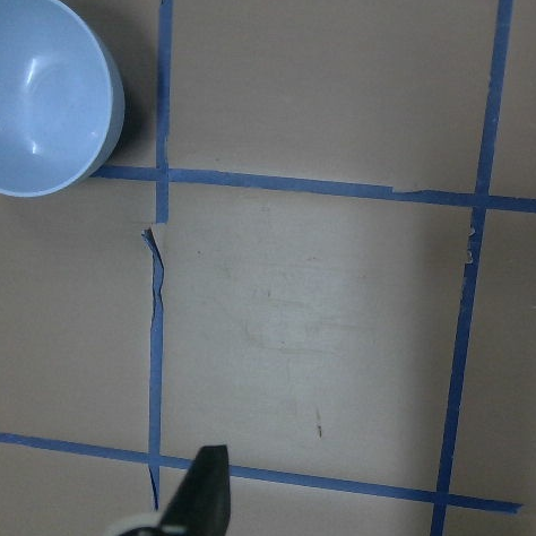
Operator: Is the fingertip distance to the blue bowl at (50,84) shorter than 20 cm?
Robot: No
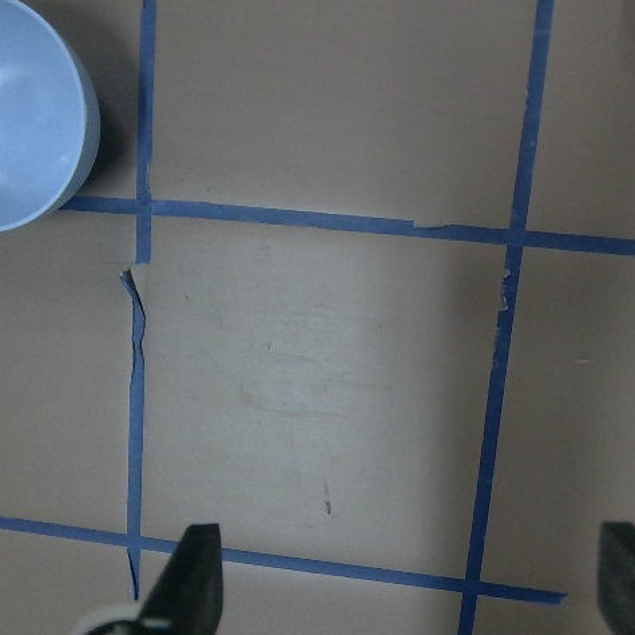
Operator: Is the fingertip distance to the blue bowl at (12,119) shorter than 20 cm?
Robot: No
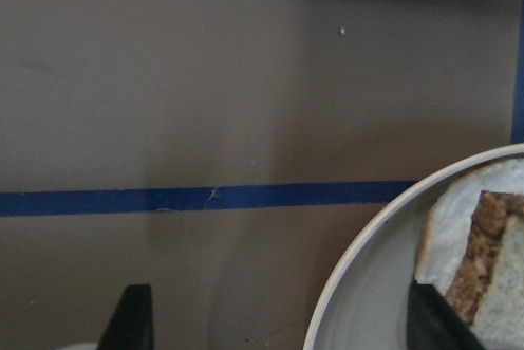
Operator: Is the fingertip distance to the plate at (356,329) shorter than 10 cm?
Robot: Yes
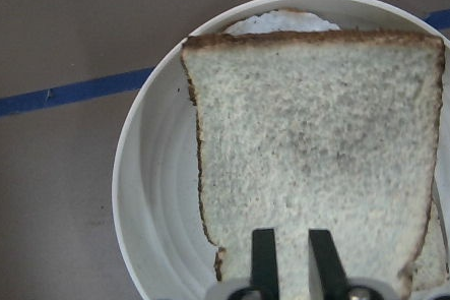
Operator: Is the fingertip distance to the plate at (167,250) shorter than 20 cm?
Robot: Yes
